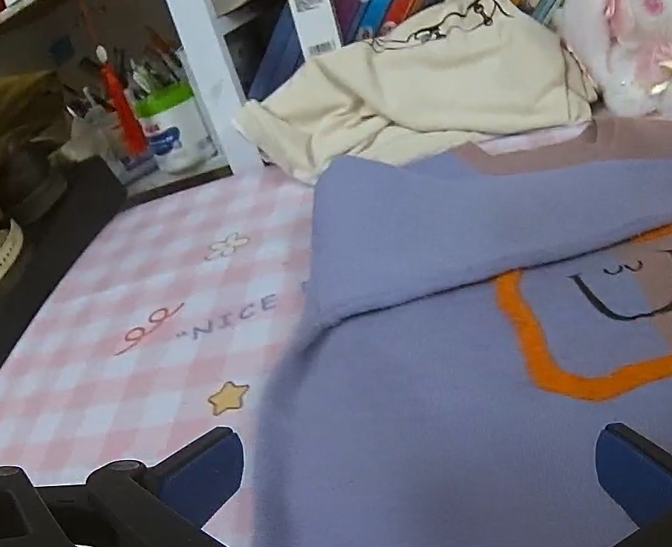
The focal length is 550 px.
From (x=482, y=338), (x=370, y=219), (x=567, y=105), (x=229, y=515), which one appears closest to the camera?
(x=229, y=515)

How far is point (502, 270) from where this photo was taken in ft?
1.02

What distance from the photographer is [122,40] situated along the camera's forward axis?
781 millimetres

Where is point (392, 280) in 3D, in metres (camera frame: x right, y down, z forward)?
(0.033, 0.004, 0.328)

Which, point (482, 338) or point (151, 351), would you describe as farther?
point (151, 351)

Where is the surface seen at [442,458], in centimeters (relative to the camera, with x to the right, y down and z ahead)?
(4.4, 7.9, 22.5)

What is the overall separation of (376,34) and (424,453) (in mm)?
506

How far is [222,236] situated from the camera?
0.49 metres

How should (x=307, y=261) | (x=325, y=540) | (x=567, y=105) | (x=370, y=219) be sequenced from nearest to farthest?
(x=325, y=540) < (x=370, y=219) < (x=307, y=261) < (x=567, y=105)

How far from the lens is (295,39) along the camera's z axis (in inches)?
23.99

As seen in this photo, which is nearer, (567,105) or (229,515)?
(229,515)

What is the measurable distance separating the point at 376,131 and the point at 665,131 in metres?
0.26

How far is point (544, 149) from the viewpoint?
436mm

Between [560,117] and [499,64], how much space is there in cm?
8.1

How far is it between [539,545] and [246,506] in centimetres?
13.6

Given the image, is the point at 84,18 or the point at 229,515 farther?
the point at 84,18

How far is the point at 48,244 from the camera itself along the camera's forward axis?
549mm

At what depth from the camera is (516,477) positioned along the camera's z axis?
0.20 metres

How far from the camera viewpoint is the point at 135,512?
0.263 feet

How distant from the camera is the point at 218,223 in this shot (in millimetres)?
522

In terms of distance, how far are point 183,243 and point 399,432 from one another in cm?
33.5

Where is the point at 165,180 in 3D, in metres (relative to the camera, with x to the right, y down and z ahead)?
(-0.228, -0.121, 0.705)

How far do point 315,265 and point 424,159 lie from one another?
15.3cm
